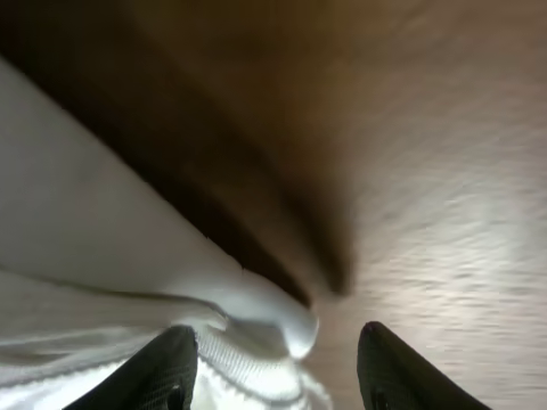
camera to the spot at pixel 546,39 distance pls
7.5 cm
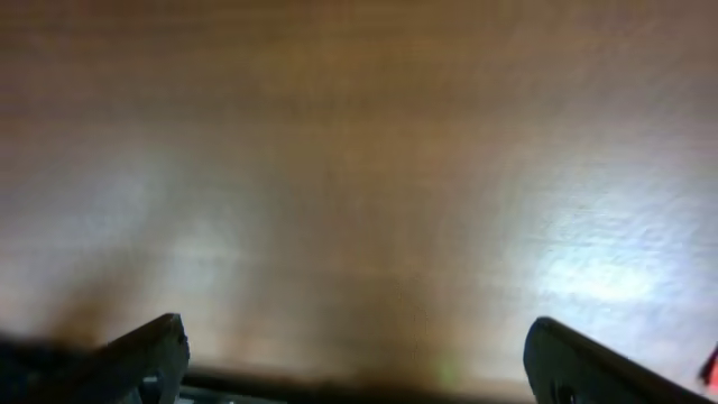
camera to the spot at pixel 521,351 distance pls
28.0 cm
